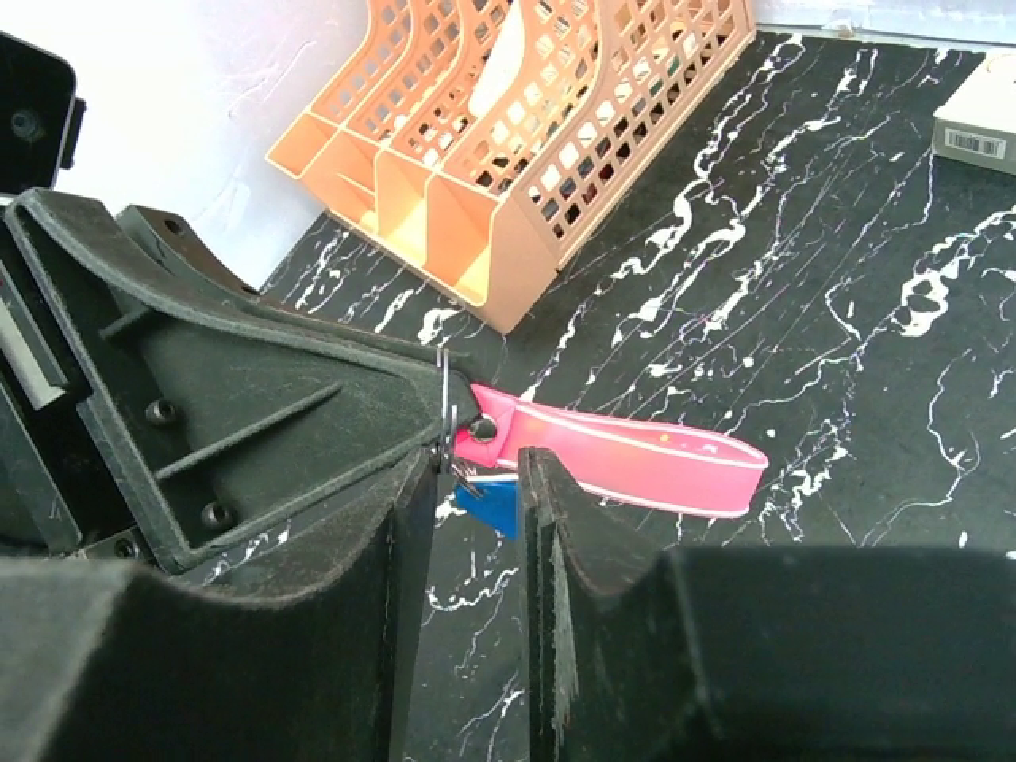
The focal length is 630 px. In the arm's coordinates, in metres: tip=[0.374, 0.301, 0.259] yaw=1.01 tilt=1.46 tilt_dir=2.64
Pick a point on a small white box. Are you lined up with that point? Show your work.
Small white box: at (975, 123)
Where the gripper would land if lowered straight down: (495, 472)
Error right in the picture ≈ 0.206 m
Error up in the picture ≈ 0.240 m
Picture right, in the arm's axes = (cos(yaw), sin(yaw)) = (cos(1.01), sin(1.01)) = (0.532, 0.847)
Picture up, in the arm's axes = (-sin(yaw), cos(yaw)) = (-0.847, 0.532)
Move = error right · picture right + error up · picture up = 0.206 · (0.532, 0.847) + 0.240 · (-0.847, 0.532) = (-0.094, 0.302) m
Goal = tip + move = (0.374, 0.301) + (-0.094, 0.302) = (0.280, 0.603) m
Length of the move = √((-0.094)² + 0.302²) = 0.316 m
Lined up (within 0.02 m)? 0.316 ≥ 0.02, so no
